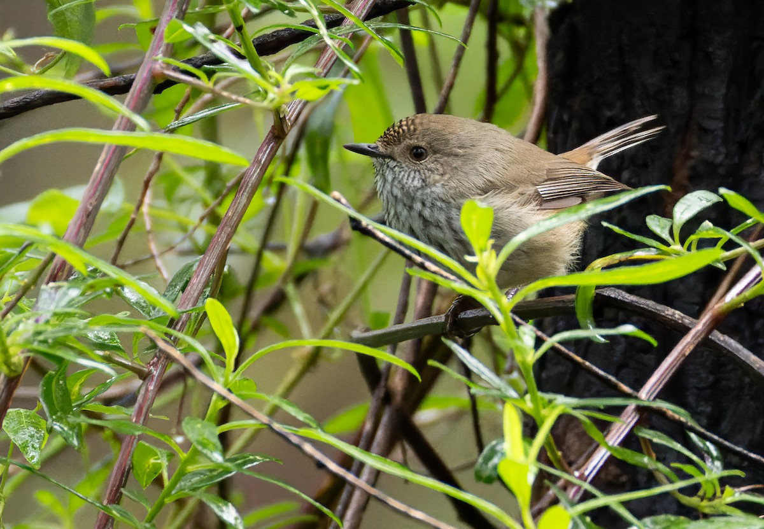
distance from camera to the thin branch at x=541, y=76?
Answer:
33.6 cm.
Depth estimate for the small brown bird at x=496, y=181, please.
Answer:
37.3 cm.
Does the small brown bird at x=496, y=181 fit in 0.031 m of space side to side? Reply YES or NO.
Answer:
NO.
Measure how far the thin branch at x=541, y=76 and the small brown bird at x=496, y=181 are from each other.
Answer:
4.8 cm.
